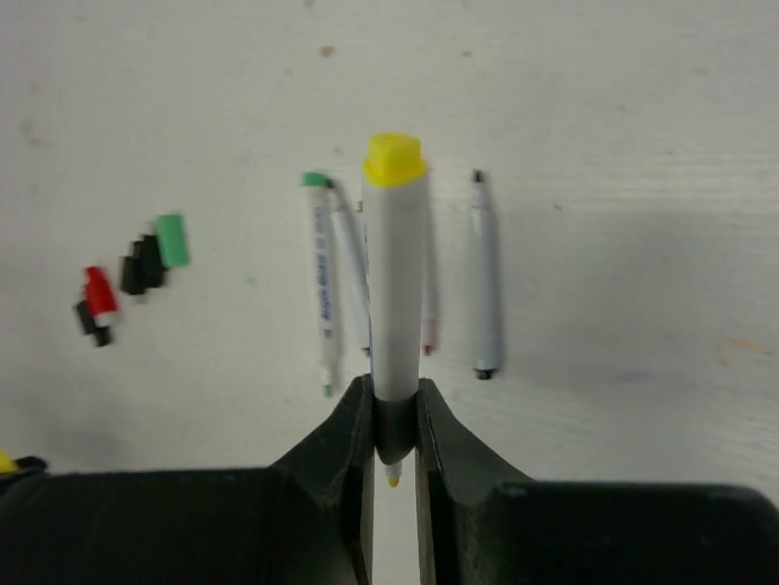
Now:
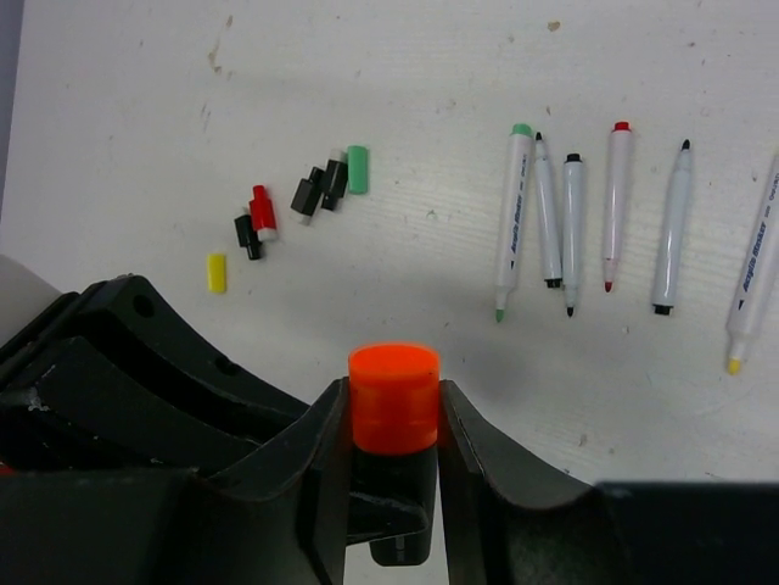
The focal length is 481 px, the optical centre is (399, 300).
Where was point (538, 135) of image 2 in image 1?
[329, 183]
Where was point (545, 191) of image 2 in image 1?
[345, 248]
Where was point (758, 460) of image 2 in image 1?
hidden
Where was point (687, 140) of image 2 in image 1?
[478, 171]
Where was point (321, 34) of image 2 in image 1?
[118, 92]
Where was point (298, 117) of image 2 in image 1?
[115, 187]
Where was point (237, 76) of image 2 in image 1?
[54, 147]
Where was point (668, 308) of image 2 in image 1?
[490, 373]
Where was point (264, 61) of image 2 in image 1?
[74, 128]
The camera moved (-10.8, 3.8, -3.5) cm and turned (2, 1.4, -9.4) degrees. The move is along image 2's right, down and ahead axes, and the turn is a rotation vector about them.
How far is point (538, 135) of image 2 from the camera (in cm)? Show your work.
Match in image 1: (329, 183)
Lens distortion: small
Without the rotation = (329, 183) rotated by (-2, -1.4, 9.4) degrees = (336, 189)
Disparity in x = 336 − 538 = -202 px
Pixels from centre = 336 − 399 = -63 px
Depth = (focal length × move right − pixels from centre × move ahead) ÷ disparity = (481 × (-10.8) − (-63) × (-3.5)) ÷ (-202) = (-5194.8 − 220.5) ÷ (-202) = -5415.3 ÷ (-202) = 26.8 cm
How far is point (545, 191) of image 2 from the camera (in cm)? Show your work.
Match in image 1: (345, 248)
Lens distortion: small
Without the rotation = (345, 248) rotated by (-2, -1.4, 9.4) degrees = (341, 256)
Disparity in x = 341 − 545 = -204 px
Pixels from centre = 341 − 399 = -58 px
Depth = (focal length × move right − pixels from centre × move ahead) ÷ disparity = (481 × (-10.8) − (-58) × (-3.5)) ÷ (-204) = (-5194.8 − 203) ÷ (-204) = -5397.8 ÷ (-204) = 26.5 cm
